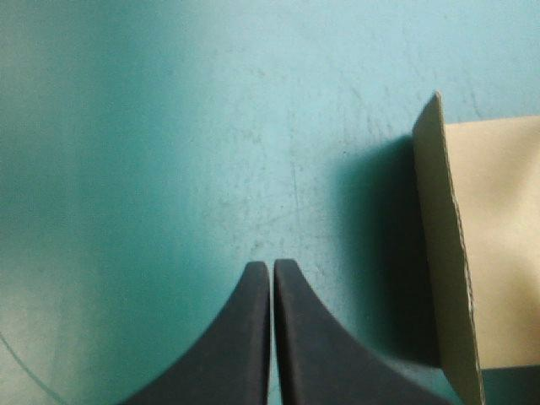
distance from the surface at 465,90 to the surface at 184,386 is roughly 361 millimeters
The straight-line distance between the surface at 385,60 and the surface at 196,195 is 193 millimeters.
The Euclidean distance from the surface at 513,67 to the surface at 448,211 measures 189 millimeters.
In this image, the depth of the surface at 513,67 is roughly 370 millimeters.
